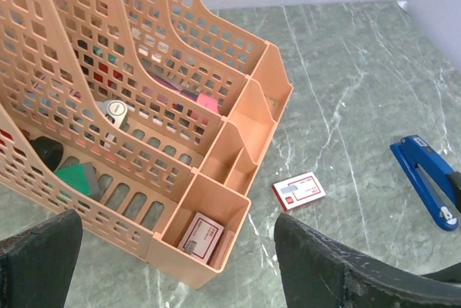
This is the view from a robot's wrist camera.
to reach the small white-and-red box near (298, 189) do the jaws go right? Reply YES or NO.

YES

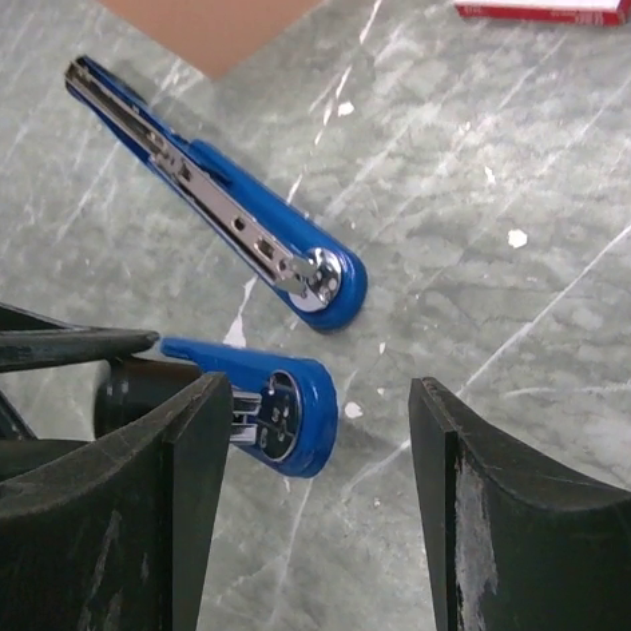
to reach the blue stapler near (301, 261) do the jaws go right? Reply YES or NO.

NO

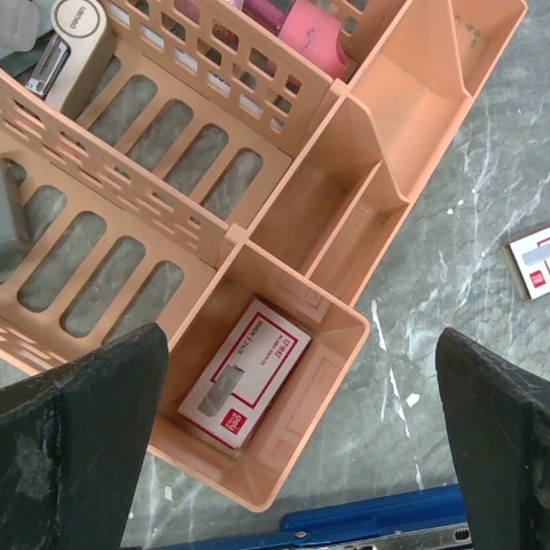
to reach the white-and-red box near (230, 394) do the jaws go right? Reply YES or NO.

NO

